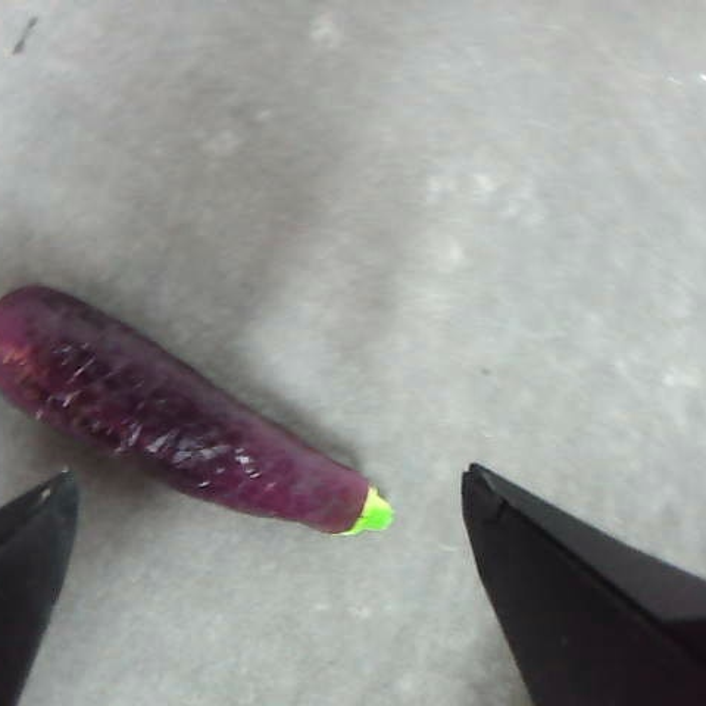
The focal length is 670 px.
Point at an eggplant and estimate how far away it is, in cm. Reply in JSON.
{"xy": [74, 366], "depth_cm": 20.5}
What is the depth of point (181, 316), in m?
0.257
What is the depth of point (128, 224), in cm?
25.1
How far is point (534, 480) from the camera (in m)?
0.328
